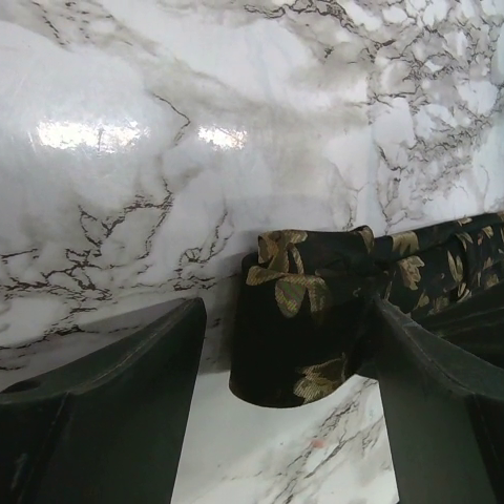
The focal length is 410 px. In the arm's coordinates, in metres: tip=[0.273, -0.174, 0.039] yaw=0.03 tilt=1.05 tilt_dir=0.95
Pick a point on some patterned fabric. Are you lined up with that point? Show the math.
Patterned fabric: pixel (310, 282)
Where the gripper would land if lowered straight down: (284, 308)
Gap right in the picture ≈ -0.003 m
Gap up in the picture ≈ 0.012 m
Picture right, in the arm's axes = (cos(yaw), sin(yaw)) = (cos(0.03), sin(0.03)) = (1.000, 0.030)
Picture up, in the arm's axes = (-sin(yaw), cos(yaw)) = (-0.030, 1.000)
Move = gap right × picture right + gap up × picture up = -0.003 × (1.000, 0.030) + 0.012 × (-0.030, 1.000) = (-0.003, 0.012) m
Goal = tip + move = (0.273, -0.174) + (-0.003, 0.012) = (0.270, -0.162) m
Distance to move = √((-0.003)² + 0.012²) = 0.012 m
Lined up (within 0.02 m)? 0.012 < 0.02, so yes
